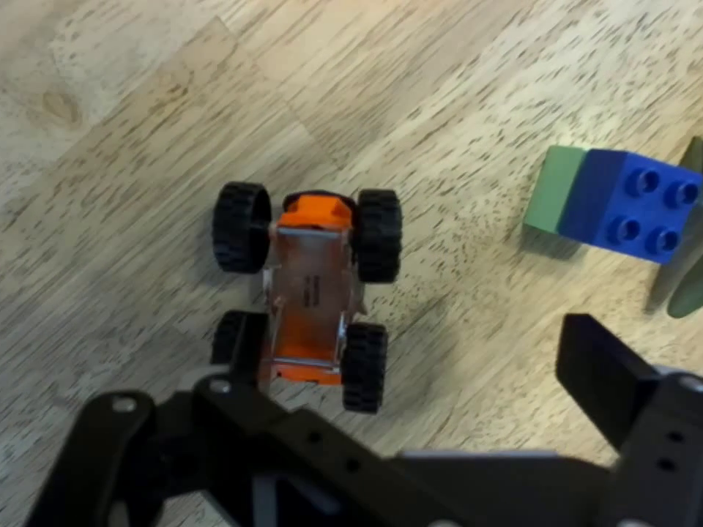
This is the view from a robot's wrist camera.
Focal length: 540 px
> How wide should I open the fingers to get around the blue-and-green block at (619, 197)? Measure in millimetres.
31mm or so.
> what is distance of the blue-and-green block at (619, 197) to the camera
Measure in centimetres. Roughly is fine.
The depth is 17cm.
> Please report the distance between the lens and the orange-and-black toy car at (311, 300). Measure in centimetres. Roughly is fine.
Roughly 16cm.
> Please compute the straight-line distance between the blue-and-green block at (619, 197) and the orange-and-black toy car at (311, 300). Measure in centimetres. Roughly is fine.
Roughly 10cm.
